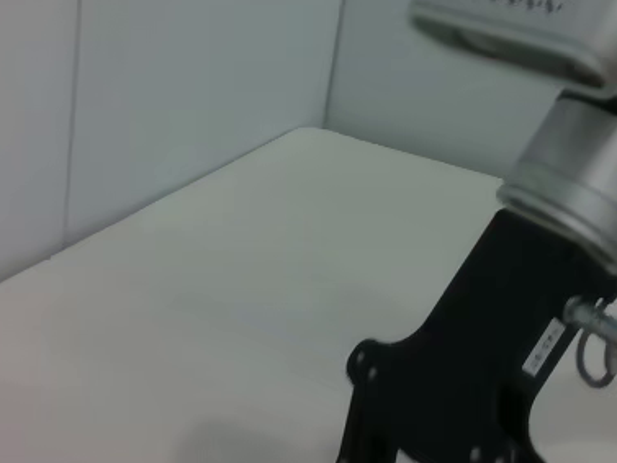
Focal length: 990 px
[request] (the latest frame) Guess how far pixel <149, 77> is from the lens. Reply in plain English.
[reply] The distance between the lens and pixel <149, 77> is 0.662 m.
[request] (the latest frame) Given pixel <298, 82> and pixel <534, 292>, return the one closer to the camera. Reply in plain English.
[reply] Pixel <298, 82> and pixel <534, 292> differ in depth, and the closer of them is pixel <534, 292>.
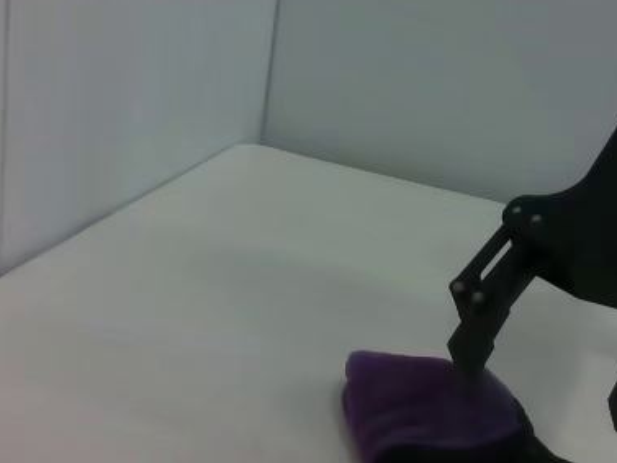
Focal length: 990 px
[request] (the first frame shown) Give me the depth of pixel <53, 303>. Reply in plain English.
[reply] Pixel <53, 303> sits 0.576 m from the camera.
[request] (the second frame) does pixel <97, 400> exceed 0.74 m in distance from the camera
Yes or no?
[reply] no
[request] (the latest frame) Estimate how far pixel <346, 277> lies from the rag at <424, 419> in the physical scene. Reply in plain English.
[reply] The straight-line distance between the rag at <424, 419> and pixel <346, 277> is 0.215 m.
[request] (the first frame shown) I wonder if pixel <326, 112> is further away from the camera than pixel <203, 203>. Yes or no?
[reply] yes
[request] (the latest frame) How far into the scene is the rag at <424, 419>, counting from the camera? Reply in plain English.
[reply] The estimated depth of the rag at <424, 419> from the camera is 0.510 m.
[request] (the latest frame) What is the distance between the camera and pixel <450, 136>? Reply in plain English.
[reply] From the lens, pixel <450, 136> is about 0.915 m away.
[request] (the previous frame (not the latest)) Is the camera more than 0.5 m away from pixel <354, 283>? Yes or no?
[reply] yes
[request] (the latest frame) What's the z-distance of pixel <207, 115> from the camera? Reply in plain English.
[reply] In camera coordinates, pixel <207, 115> has a depth of 0.860 m.
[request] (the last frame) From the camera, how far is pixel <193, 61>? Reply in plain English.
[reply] The distance between the lens and pixel <193, 61> is 0.802 m.
